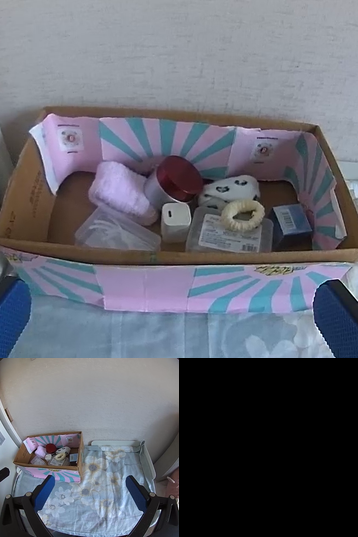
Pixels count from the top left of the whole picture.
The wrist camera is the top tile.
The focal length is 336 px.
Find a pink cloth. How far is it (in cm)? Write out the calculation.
Position in the image: (118, 185)
Endpoints: (94, 178), (151, 202)
Size in pixels = sqrt((151 - 94)^2 + (202 - 178)^2) = 62 px
Actual size ≈ 6.8 cm
Depth = focal length * actual size / size in pixels = 336 * 6.8 / 62 = 36.9 cm
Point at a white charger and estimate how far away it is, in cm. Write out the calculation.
Position in the image: (176, 220)
Endpoints: (176, 202), (176, 243)
Size in pixels = 243 - 202 = 41 px
Actual size ≈ 4.4 cm
Depth = focal length * actual size / size in pixels = 336 * 4.4 / 41 = 36.1 cm
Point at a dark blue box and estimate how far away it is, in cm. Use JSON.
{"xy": [289, 225], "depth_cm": 35.4}
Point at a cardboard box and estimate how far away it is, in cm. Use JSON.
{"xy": [24, 200], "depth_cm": 30.3}
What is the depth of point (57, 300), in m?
0.329
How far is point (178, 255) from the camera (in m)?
0.254
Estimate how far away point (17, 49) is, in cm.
27.5
